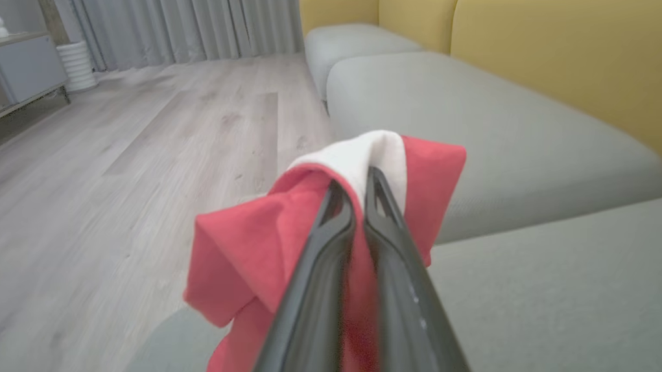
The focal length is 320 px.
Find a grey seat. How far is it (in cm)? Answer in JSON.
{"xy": [555, 166], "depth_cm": 59.3}
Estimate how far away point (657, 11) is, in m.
0.650
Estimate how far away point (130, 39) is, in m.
3.025
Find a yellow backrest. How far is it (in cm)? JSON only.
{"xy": [642, 43], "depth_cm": 68.0}
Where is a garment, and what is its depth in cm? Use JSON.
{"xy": [420, 161], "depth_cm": 12.0}
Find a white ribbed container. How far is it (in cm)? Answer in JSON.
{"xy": [74, 54], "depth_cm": 233.3}
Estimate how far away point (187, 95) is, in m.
2.250
